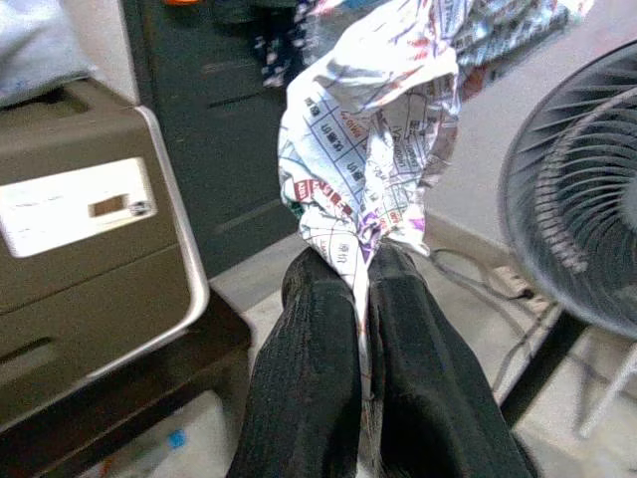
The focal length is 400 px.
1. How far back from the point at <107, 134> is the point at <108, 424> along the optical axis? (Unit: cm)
About 10.2 cm
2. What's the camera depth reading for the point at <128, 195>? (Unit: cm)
About 31.7 cm
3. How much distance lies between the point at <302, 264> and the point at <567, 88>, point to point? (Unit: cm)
About 37.3 cm
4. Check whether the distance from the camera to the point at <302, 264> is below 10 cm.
Yes
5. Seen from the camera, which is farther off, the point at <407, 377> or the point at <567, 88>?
The point at <567, 88>
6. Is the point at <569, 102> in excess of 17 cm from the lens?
Yes
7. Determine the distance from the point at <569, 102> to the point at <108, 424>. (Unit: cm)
About 52.8 cm
